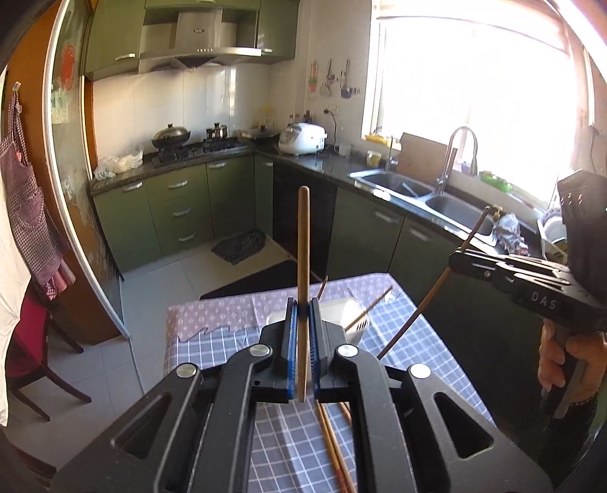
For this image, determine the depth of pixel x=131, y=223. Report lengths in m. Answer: Depth: 1.340 m.
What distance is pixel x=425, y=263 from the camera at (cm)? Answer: Close to 89.8 cm.
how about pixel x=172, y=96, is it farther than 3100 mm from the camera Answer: no
